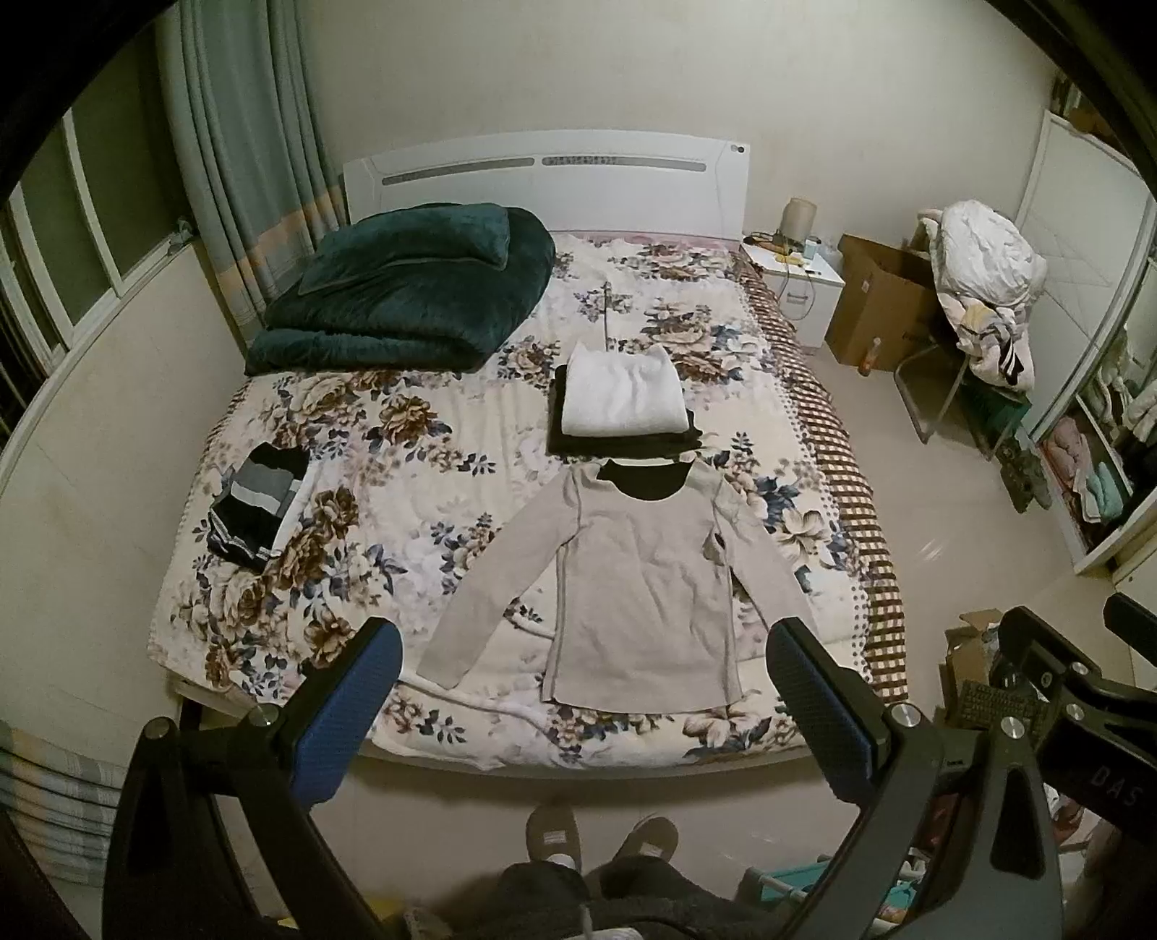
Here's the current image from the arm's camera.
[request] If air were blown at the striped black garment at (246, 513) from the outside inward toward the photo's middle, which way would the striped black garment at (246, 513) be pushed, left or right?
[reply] right
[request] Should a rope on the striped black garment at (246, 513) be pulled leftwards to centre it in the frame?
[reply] no
